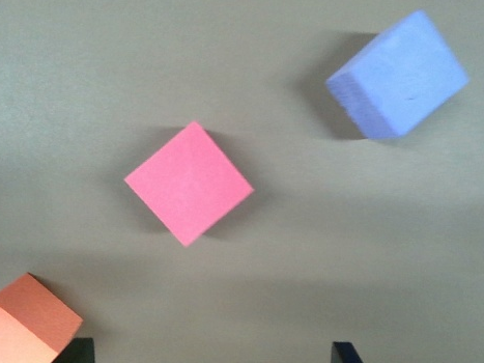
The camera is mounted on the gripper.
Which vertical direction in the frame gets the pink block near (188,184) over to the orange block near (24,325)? down
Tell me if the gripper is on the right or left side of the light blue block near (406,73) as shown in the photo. left
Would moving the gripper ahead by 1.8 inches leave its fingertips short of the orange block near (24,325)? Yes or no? yes
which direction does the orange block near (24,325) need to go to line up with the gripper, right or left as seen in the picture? right
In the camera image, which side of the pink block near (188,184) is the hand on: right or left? right
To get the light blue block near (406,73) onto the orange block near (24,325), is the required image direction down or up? down
